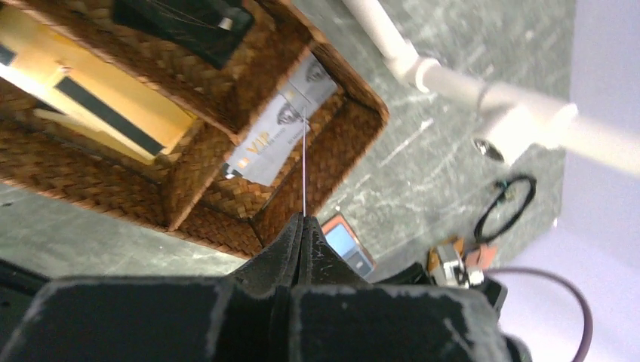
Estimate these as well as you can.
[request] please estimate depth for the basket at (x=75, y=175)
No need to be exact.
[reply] ~232 mm
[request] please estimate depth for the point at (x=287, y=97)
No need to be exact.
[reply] ~319 mm
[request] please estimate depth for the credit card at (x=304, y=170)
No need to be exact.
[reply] ~348 mm
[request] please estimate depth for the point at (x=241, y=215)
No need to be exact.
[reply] ~367 mm
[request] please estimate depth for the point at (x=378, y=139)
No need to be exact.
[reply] ~414 mm
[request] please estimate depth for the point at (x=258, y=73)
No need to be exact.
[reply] ~268 mm
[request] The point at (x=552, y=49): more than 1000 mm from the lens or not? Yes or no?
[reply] no
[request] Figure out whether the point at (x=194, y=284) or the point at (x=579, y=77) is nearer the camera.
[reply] the point at (x=194, y=284)
